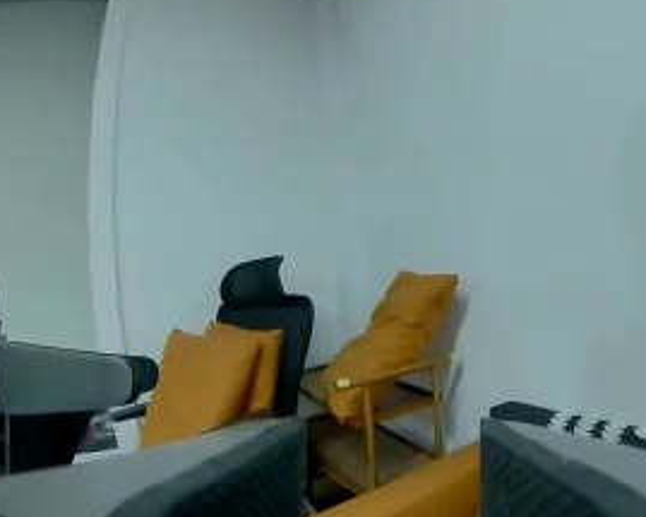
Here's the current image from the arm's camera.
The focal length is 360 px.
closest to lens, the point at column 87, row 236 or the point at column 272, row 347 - The point at column 272, row 347.
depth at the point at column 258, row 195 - 1513 mm.
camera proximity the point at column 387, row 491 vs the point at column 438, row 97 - The point at column 387, row 491.
